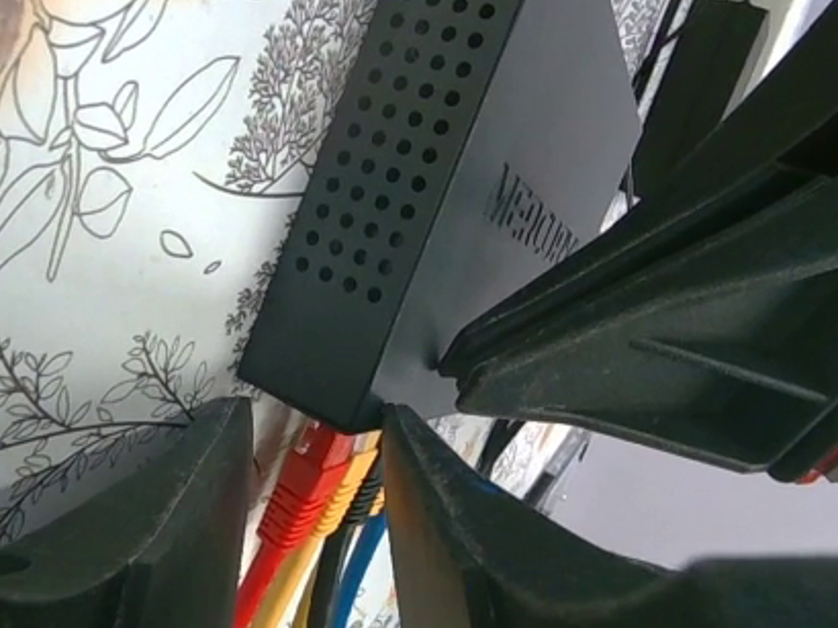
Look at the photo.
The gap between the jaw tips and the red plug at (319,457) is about 1.7 centimetres.
